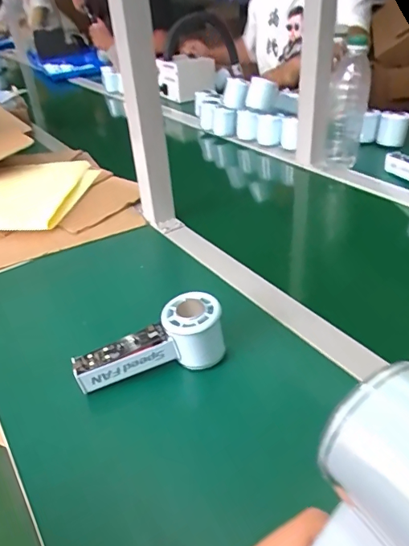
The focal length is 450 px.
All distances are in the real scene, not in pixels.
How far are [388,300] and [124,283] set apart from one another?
685mm

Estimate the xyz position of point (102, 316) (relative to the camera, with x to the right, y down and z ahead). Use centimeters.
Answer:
(-18.3, 7.8, 79.6)

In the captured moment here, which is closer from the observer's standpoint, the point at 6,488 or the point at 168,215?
the point at 168,215

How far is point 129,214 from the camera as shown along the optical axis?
0.745 m

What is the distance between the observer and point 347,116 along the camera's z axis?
809mm

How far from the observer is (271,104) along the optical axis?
3.161 ft

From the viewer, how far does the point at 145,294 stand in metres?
0.805

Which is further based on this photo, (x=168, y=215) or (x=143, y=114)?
(x=168, y=215)

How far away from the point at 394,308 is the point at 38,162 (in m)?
0.905

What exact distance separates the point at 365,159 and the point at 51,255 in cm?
67.5

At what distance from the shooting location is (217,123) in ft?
3.434

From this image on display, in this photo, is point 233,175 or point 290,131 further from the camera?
point 233,175

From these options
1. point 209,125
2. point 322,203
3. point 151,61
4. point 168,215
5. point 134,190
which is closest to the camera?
point 151,61

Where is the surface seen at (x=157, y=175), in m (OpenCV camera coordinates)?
(-0.071, -0.148, 0.680)

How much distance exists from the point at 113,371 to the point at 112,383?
0.017 metres

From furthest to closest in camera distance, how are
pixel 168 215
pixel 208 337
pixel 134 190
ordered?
pixel 134 190 > pixel 168 215 > pixel 208 337

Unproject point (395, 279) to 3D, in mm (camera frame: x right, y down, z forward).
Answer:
(455, 16, 1070)

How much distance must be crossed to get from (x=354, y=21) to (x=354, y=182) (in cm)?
80.8

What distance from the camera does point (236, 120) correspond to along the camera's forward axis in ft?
3.337

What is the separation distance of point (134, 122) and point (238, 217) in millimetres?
509

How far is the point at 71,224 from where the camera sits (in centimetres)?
73.1

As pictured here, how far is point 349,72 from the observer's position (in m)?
0.759

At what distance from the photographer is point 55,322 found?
0.764 metres
